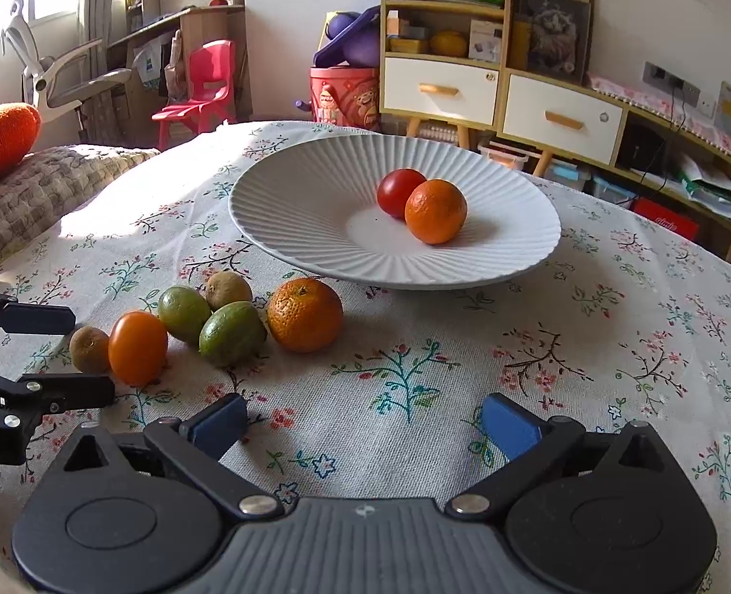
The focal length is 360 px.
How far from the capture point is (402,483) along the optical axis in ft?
0.39

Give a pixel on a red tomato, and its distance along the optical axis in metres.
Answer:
(398, 193), 0.241 metres

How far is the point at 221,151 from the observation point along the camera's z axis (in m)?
0.38

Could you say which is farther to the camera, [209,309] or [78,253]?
[78,253]

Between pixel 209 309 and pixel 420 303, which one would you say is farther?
pixel 420 303

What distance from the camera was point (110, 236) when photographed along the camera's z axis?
0.818ft

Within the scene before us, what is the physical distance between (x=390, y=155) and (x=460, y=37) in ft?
3.43

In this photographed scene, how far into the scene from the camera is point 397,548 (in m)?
0.04

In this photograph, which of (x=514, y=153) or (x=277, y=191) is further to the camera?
(x=514, y=153)

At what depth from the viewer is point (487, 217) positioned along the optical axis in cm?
23.8

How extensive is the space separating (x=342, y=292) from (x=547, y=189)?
276mm

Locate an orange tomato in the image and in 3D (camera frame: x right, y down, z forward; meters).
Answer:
[138,347], at (-0.105, 0.022, 0.141)

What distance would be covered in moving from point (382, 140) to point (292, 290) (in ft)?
0.63

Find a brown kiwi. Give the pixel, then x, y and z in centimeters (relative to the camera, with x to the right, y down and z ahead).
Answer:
[89,349], at (-14.2, 2.5, 14.4)

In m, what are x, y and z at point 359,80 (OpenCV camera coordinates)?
(-0.020, -0.745, 1.075)

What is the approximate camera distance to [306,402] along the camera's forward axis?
14.9cm

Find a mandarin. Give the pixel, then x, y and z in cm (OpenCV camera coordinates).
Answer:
[305,315], at (-2.6, 0.8, 15.6)

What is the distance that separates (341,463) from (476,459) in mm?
53

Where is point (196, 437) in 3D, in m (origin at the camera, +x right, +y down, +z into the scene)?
(-0.046, 0.038, 0.085)

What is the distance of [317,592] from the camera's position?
35mm

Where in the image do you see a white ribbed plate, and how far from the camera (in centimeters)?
(294, 229), 20.9 centimeters

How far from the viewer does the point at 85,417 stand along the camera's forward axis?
130 mm
